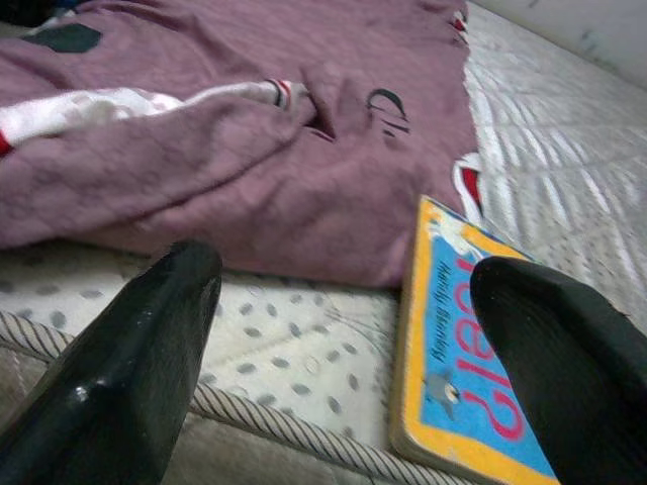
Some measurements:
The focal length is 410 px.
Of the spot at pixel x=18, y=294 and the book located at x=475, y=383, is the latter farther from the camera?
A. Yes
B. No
A
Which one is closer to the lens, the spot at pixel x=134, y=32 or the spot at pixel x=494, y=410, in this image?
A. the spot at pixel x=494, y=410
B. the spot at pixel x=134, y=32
A
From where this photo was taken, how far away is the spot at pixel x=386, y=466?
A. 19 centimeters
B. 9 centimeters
A
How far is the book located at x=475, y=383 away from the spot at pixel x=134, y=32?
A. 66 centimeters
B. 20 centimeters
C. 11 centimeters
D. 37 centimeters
D
